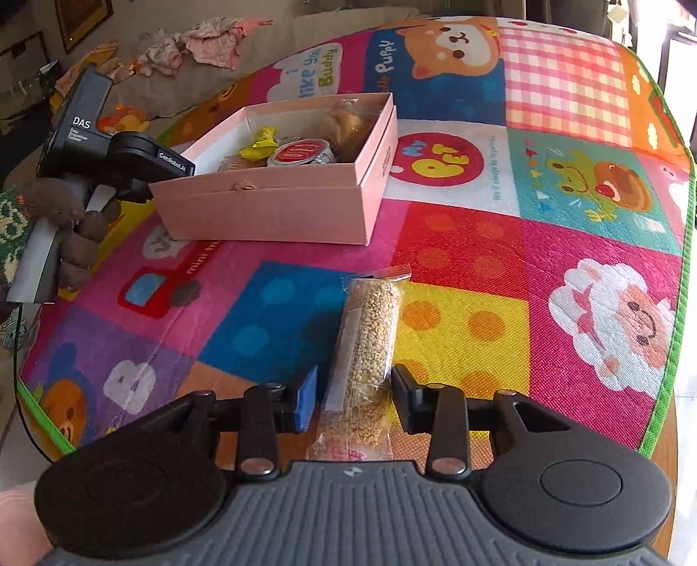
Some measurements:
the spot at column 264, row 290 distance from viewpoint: 23 cm
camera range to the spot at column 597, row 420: 13 cm
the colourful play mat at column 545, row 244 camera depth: 23 cm
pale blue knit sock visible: no
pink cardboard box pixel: column 270, row 209
